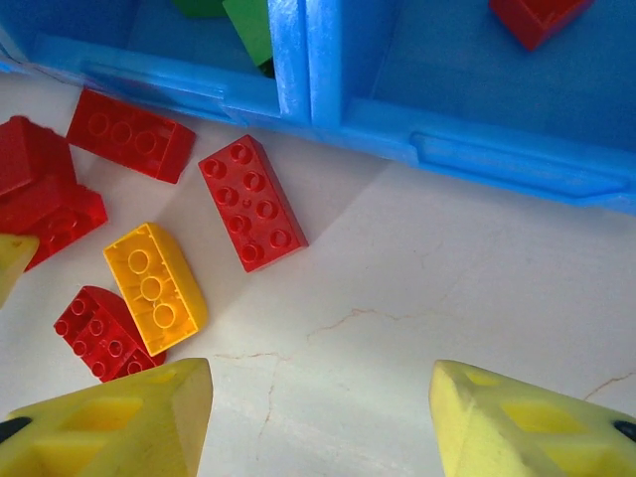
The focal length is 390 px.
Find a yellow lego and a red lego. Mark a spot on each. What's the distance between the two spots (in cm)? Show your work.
Yellow lego: pixel (156, 288), depth ≈ 20.6 cm
Red lego: pixel (537, 16), depth ≈ 16.4 cm
Gap across the image ≈ 21.5 cm
Depth gap = 20.6 - 16.4 = 4.2 cm
Distance = √(gap across the image² + depth gap²) = √(21.5² + 4.2²) = 21.9 cm
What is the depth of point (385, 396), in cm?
19.8
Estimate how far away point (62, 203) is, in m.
0.196
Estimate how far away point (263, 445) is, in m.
0.211
